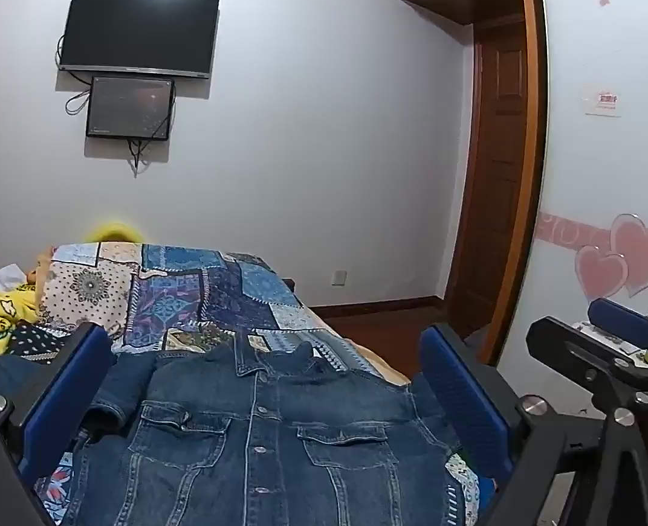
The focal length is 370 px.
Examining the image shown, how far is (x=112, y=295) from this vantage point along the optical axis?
0.816 metres

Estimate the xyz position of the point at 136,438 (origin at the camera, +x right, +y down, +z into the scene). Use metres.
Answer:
(-0.235, 0.243, 0.409)

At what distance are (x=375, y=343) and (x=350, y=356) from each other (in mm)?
1294

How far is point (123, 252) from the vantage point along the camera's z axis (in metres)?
0.961

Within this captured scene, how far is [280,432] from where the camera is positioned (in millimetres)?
502

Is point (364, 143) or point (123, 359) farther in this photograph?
point (364, 143)

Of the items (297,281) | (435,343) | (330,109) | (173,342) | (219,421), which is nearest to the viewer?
(435,343)

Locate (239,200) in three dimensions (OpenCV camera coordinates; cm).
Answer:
(-42.8, -31.8, 182.7)

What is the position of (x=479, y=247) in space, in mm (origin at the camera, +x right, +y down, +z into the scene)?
(1022, -76, 2290)

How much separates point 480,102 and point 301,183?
1.370 metres

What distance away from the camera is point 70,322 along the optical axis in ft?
2.294

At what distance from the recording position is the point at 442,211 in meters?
2.484

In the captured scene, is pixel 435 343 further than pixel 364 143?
No

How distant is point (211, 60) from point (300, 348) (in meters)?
1.409

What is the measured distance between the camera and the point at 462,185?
2.410 metres

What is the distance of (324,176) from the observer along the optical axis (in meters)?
2.003

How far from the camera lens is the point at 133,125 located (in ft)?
4.618

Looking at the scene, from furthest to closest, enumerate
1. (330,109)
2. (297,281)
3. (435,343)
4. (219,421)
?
(297,281)
(330,109)
(219,421)
(435,343)

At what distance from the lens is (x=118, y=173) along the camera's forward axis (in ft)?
4.948

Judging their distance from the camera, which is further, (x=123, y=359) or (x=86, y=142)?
(x=86, y=142)

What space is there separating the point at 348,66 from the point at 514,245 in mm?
1307

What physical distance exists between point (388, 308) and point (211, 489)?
88.09 inches

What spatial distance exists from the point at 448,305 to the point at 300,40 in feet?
6.502
